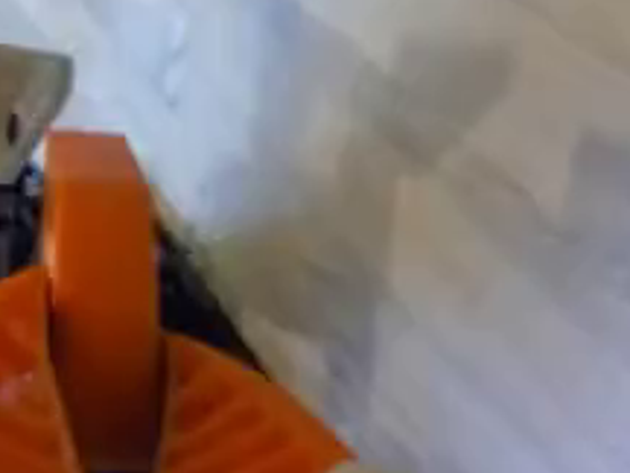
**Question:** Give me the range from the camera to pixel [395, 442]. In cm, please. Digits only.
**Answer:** 39.8

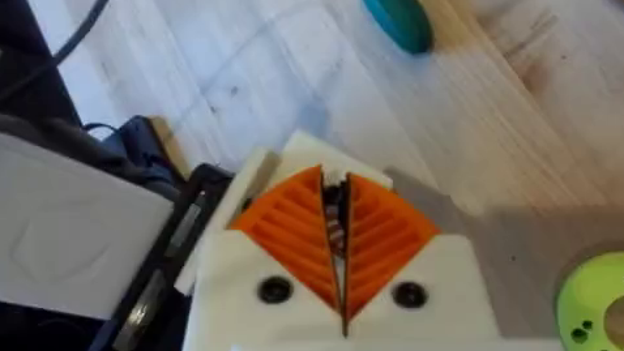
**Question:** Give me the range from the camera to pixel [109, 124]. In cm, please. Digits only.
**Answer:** 47.6

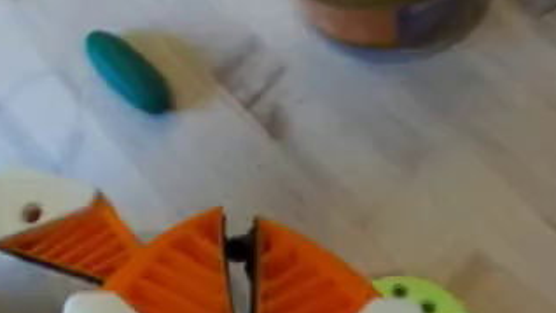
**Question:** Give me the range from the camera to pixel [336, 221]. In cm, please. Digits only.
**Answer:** 43.7

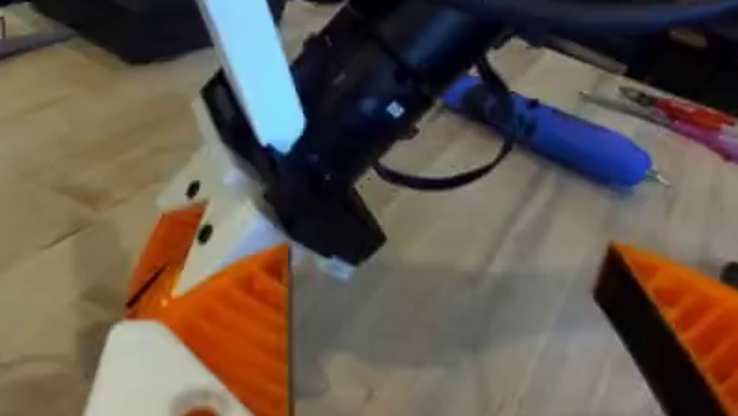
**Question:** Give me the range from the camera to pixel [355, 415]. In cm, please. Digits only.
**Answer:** 35.5

